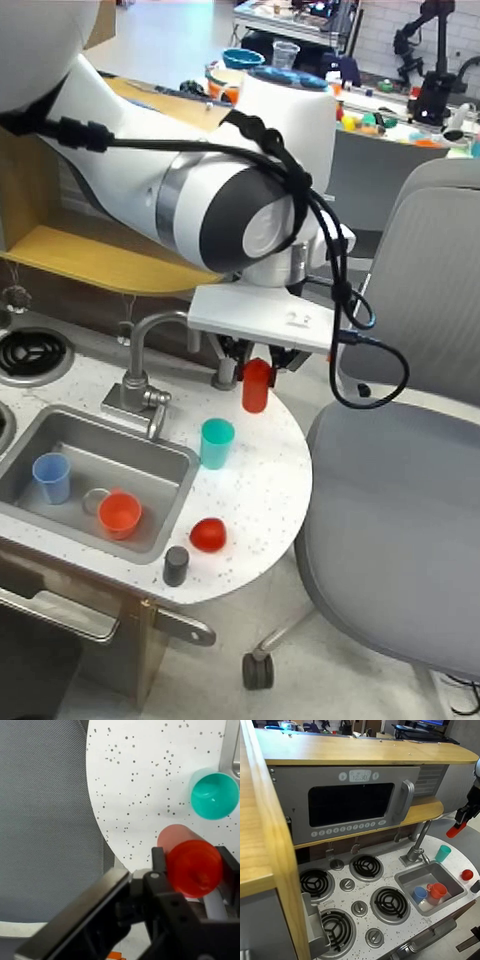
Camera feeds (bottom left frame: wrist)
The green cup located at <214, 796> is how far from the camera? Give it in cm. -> Roughly 25.4 cm.
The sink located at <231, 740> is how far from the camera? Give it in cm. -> Roughly 28.6 cm.
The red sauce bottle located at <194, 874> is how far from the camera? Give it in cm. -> Roughly 15.2 cm.
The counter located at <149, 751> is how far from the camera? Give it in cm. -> Roughly 30.6 cm.
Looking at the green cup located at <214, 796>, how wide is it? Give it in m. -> Roughly 0.047 m.
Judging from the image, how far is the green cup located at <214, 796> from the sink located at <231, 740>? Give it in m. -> Roughly 0.079 m.
